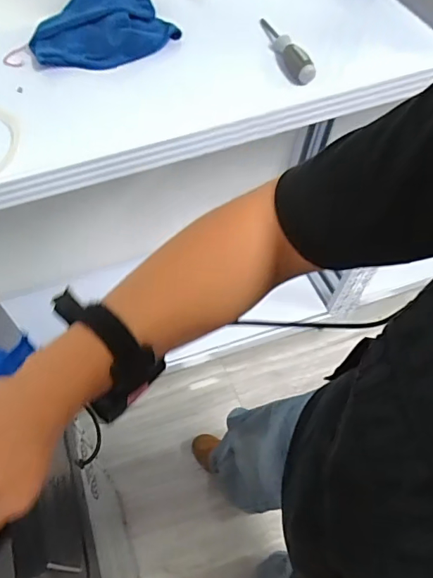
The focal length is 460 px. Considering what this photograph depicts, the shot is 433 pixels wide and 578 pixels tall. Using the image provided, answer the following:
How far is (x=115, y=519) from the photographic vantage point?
1.18m

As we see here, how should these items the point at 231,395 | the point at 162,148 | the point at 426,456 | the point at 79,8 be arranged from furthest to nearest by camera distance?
the point at 231,395
the point at 79,8
the point at 162,148
the point at 426,456

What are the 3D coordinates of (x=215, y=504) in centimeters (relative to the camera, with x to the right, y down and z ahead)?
(-1.1, 61.0, 124.5)

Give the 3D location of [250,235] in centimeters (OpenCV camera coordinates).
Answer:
(2.0, -3.5, 34.3)

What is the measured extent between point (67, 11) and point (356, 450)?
86.2 cm

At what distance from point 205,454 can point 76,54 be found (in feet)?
3.30

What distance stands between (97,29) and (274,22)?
1.127 ft

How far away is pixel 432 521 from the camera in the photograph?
0.885 feet

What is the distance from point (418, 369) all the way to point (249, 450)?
0.69 metres

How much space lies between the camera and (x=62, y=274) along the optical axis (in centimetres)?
145.9

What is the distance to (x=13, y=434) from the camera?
0.28 meters

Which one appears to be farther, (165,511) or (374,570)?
(165,511)

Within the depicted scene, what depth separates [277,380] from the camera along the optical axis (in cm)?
148.7

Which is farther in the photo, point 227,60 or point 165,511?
point 165,511

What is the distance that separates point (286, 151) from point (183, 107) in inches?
16.10

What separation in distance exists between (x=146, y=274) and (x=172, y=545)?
108.9cm

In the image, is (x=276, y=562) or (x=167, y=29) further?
(x=276, y=562)

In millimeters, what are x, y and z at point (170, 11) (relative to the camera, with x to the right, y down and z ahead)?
(-92, -484, 875)

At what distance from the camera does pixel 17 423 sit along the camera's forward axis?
0.28 meters

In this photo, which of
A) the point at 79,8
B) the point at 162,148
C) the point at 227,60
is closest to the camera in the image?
the point at 162,148

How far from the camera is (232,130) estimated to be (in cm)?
78.4

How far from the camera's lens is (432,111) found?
286 mm

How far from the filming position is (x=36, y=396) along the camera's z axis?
11.32 inches
